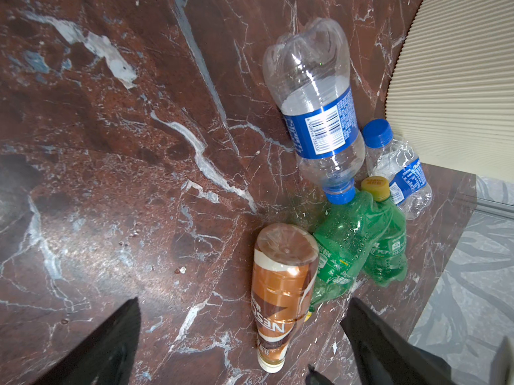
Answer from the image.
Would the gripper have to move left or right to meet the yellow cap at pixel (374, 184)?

right

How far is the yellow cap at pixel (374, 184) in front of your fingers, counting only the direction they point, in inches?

7.1 in

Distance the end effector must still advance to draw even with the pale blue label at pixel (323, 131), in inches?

4.6 in

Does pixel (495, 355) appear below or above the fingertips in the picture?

below

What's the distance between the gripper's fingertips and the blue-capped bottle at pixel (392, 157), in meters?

0.287 m

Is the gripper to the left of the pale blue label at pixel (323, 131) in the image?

yes

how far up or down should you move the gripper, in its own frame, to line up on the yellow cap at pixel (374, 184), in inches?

1.4 in down

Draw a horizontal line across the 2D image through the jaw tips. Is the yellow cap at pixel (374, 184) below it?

no

